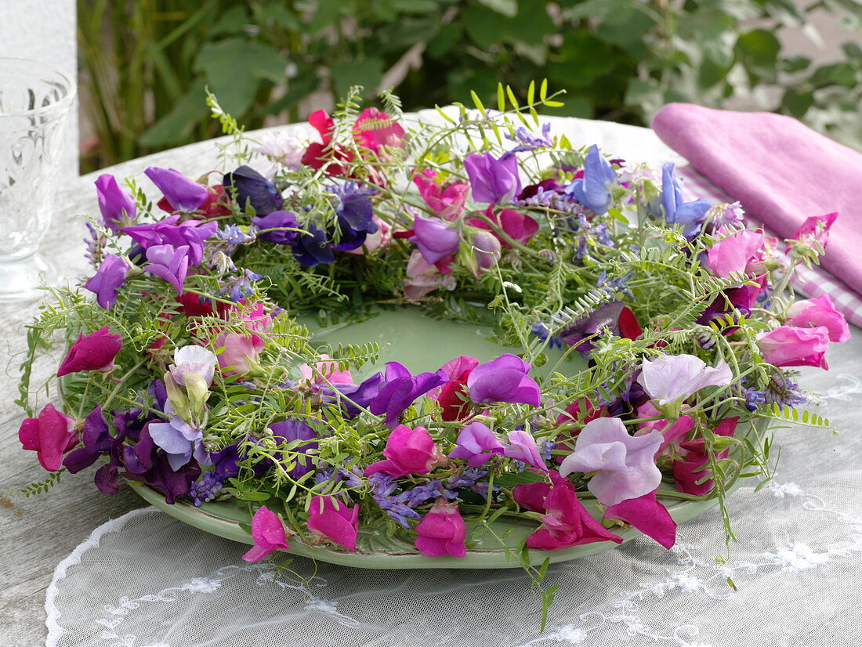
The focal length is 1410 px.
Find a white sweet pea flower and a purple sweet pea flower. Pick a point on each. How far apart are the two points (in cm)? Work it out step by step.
White sweet pea flower: pixel (680, 377), depth ~ 54.7 cm
Purple sweet pea flower: pixel (614, 460), depth ~ 54.0 cm
Difference across the image ~ 4.2 cm
Depth difference = 54.7 - 54.0 = 0.7 cm
Distance = sqrt(difference across the image**2 + depth difference**2) = sqrt(4.2**2 + 0.7**2) = 4.3 cm
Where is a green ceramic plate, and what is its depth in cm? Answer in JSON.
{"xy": [389, 549], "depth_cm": 55.4}
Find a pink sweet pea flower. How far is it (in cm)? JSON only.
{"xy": [566, 520], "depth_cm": 55.0}
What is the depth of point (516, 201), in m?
0.71
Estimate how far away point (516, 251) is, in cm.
72.0
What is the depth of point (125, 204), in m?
0.66
